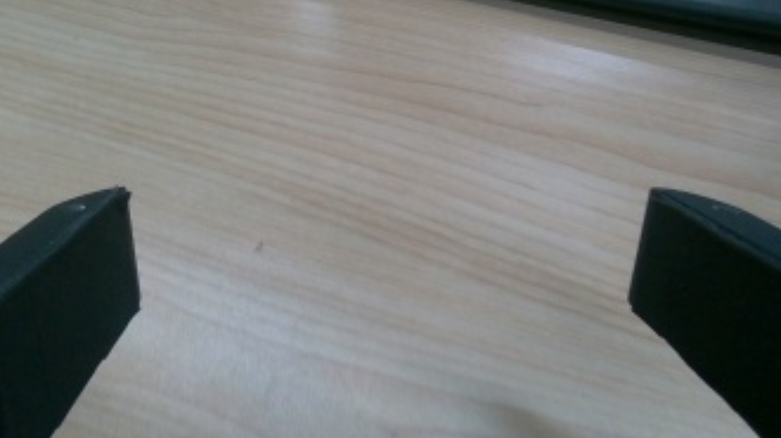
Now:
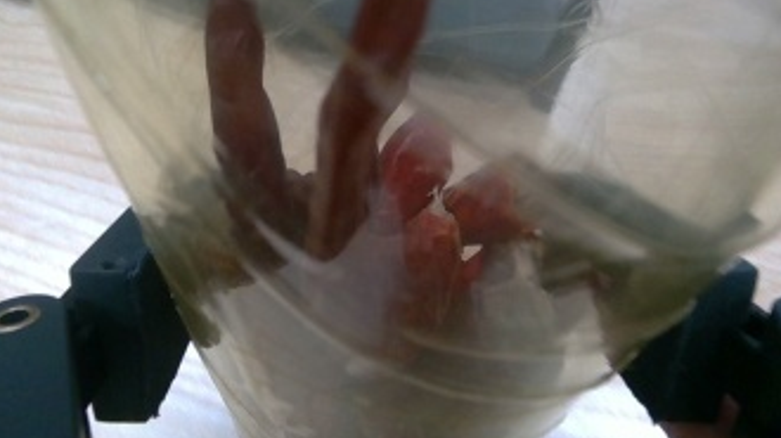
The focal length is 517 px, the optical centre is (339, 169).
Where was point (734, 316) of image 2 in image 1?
on the gripper
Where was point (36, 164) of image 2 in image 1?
[354, 103]
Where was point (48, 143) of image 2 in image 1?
[356, 85]
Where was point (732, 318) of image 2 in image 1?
on the gripper
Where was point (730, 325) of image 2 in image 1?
on the gripper
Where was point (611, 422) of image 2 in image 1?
out of view
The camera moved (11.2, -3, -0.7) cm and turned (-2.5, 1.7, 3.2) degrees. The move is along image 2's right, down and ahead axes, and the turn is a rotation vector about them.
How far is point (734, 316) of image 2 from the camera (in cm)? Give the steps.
Same point in image 1: it moves with the camera, so can't triangulate
Depth by eye ≈ 6.9 cm
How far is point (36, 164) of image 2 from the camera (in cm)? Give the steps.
Same point in image 1: (354, 103)
Lens distortion: small
With the camera's turn undone = (354, 103) rotated by (2.5, -1.7, -3.2) degrees = (334, 80)
Disparity in x = 334 − 36 = 298 px
Pixels from centre = 334 − 339 = -5 px
Depth = (focal length × move right − pixels from centre × move ahead) / disparity = (517 × 11.2 − (-5) × (-0.7)) / 298 = (5790.4 − 3.5) / 298 = 5786.9 / 298 = 19.4 cm
